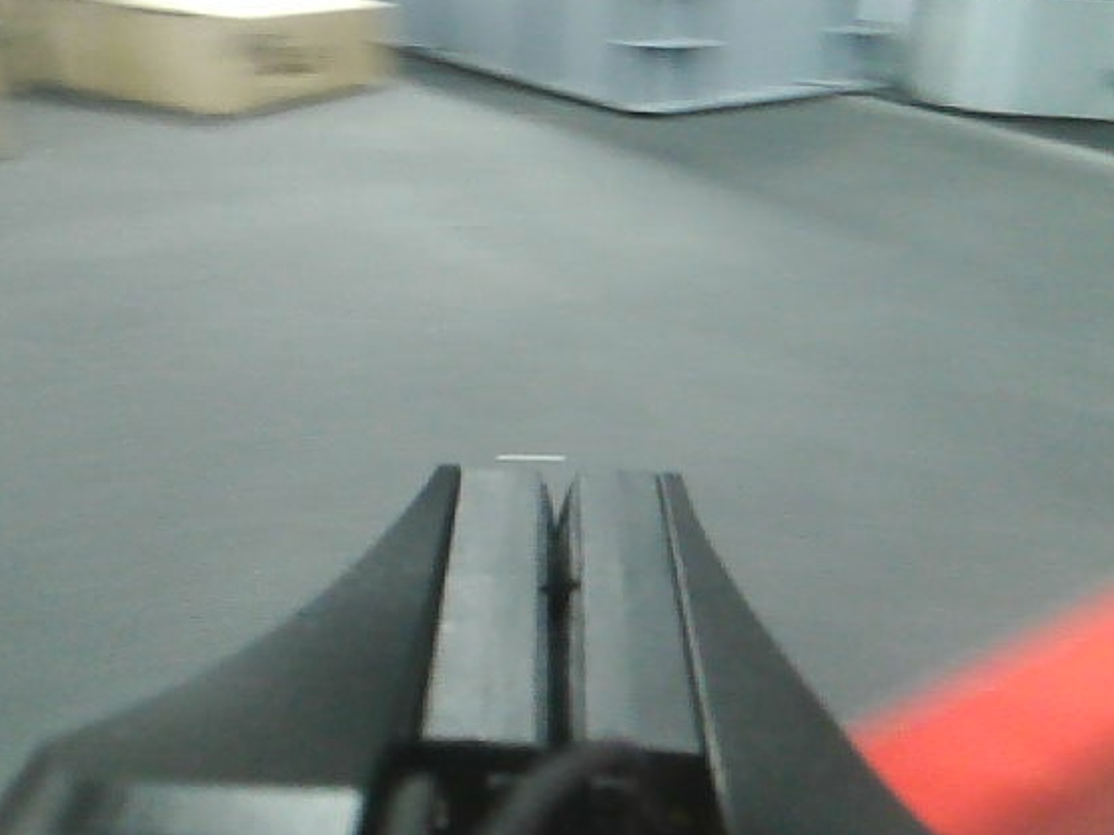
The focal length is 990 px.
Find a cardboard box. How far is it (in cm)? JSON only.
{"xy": [223, 45], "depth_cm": 83.9}
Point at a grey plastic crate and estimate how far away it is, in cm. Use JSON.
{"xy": [664, 5], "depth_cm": 89.4}
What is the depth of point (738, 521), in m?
0.34
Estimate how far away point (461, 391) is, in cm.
42.0
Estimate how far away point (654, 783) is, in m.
0.07
